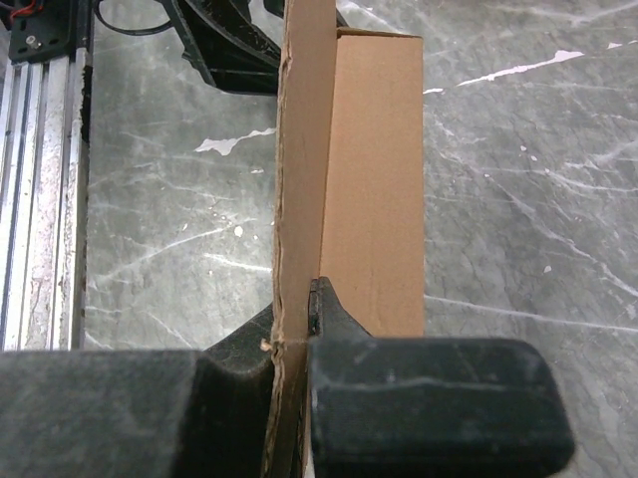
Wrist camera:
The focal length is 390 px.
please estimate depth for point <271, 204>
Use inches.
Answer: 12.2 inches, roughly.
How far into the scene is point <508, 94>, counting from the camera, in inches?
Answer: It's about 12.2 inches away.
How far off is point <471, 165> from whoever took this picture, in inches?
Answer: I'd say 11.6 inches.
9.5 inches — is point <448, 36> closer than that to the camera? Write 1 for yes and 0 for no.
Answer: 0
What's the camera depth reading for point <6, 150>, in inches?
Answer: The depth is 14.6 inches.
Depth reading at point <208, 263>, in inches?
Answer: 12.0 inches, roughly.
